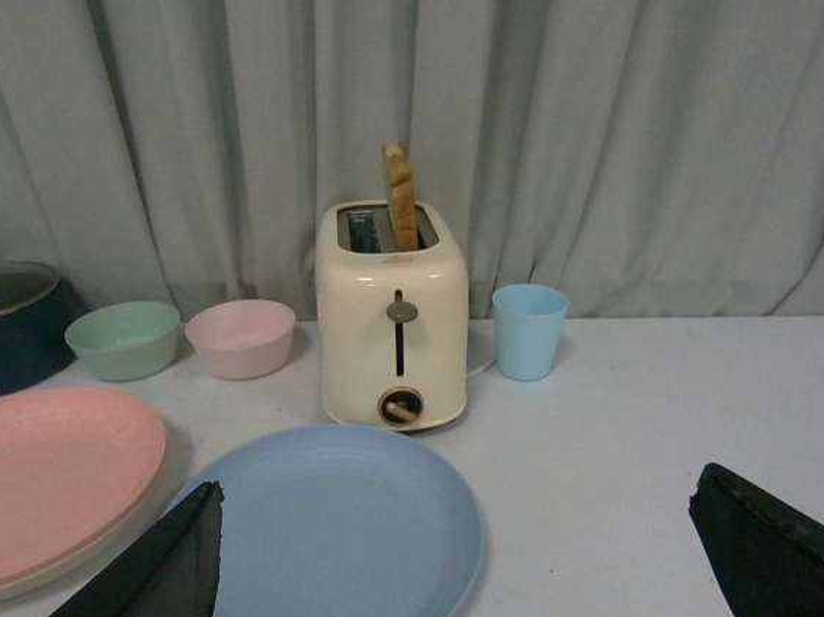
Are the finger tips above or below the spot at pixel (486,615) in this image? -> The finger tips appear above the spot at pixel (486,615) in the image.
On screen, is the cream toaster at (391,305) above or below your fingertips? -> The cream toaster at (391,305) appears above the fingertips in the picture.
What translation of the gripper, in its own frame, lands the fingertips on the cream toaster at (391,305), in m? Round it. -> It's 0.01 m left, 0.12 m down and 0.34 m forward in the gripper's frame.
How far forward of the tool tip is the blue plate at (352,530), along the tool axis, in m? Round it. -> About 0.23 m along the axis.
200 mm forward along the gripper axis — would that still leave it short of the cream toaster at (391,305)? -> Yes.
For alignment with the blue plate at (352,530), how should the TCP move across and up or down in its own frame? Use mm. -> To center the blue plate at (352,530) on the tool axis, the gripper moves 35 mm left and 261 mm down.
